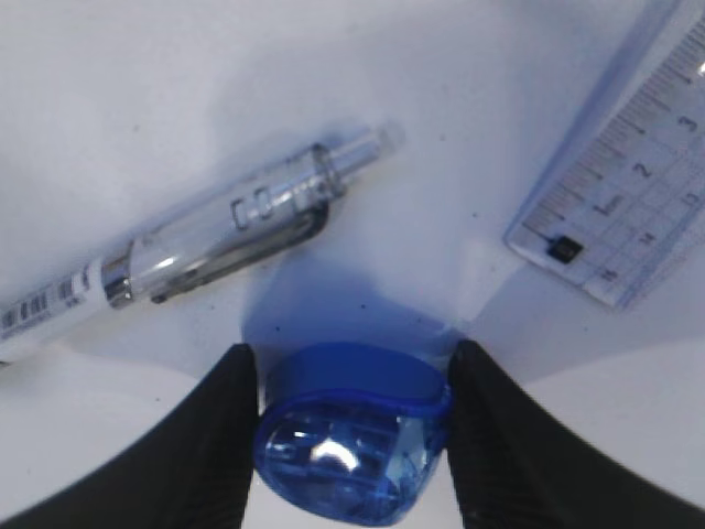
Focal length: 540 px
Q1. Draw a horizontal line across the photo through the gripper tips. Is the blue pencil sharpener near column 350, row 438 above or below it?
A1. In the photo, the blue pencil sharpener near column 350, row 438 is below the gripper tips.

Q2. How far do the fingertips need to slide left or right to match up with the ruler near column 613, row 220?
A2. 4.9 centimeters right, roughly.

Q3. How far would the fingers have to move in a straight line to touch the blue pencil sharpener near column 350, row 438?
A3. Distance is 1.9 centimeters.

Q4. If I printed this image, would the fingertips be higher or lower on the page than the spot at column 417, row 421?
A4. In the image, the fingertips appear higher than the spot at column 417, row 421.

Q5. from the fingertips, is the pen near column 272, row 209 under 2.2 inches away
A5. Yes.

